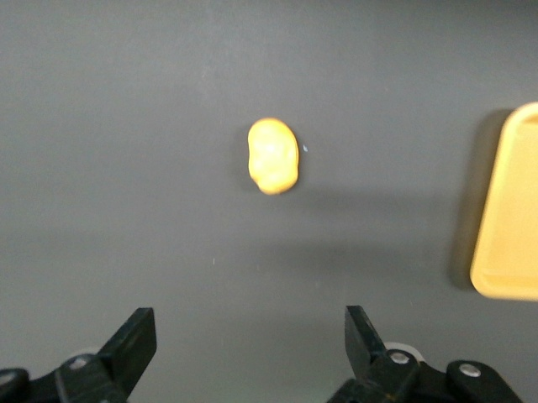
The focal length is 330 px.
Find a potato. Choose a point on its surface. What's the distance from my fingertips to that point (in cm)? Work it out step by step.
Where the fingertips would meet: pixel (251, 328), depth: about 16.4 cm
Potato: pixel (273, 157), depth: about 39.7 cm
Ahead = object depth - fingertip depth = 39.7 - 16.4 = 23.3 cm
Right of the fingertips: about 1.3 cm
Down from the fingertips: about -12.0 cm
Straight-line distance = sqrt(ahead^2 + right^2 + down^2) = sqrt(23.3^2 + 1.3^2 + (-12.0)^2) = 26.2 cm
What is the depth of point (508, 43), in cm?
39.7
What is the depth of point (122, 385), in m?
0.120
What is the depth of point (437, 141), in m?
0.430
